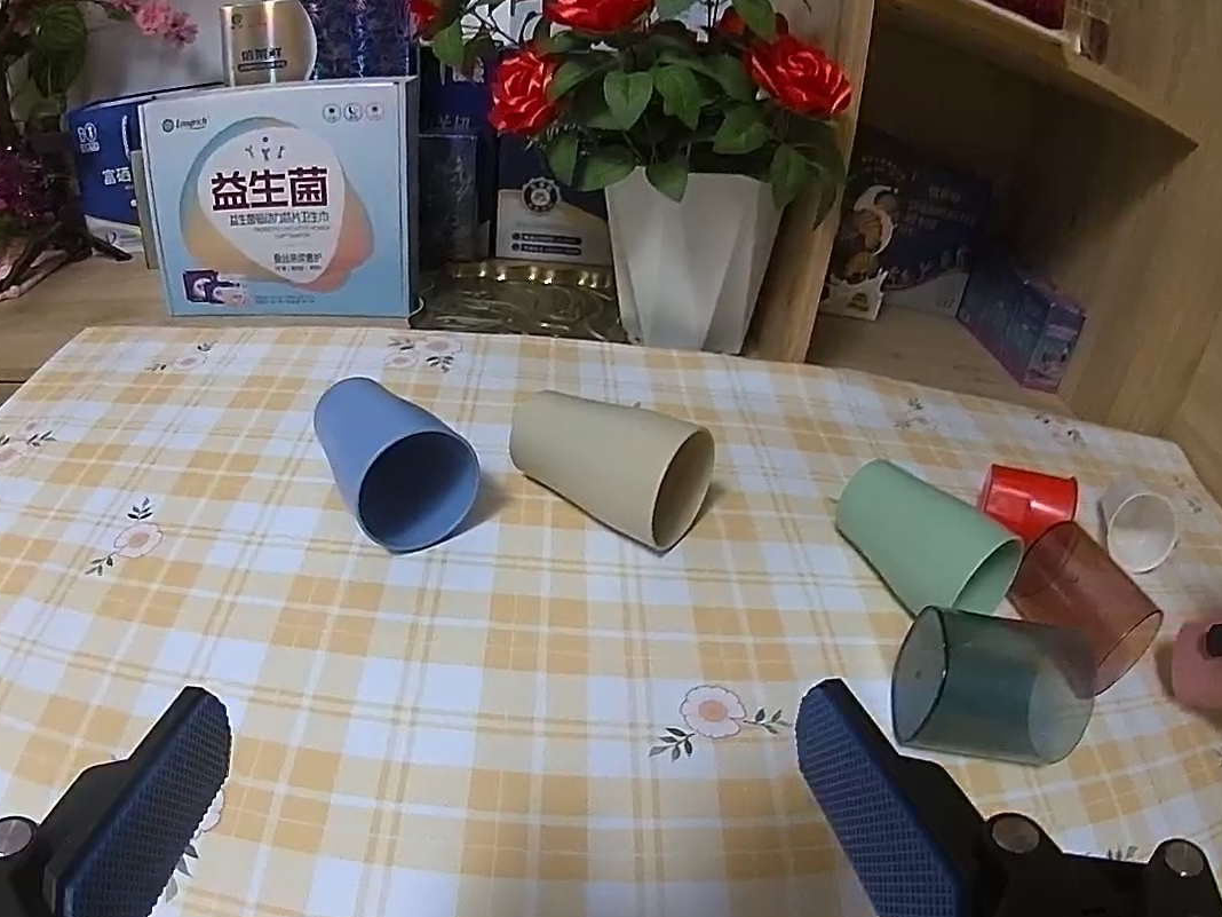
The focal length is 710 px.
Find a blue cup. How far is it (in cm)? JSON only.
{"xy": [409, 476], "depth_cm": 40.4}
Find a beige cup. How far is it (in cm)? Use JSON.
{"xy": [631, 466], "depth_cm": 35.7}
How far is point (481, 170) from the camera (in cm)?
73.2
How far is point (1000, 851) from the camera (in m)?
0.06
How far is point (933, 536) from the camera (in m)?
0.32
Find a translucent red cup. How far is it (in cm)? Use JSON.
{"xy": [1070, 585], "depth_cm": 30.2}
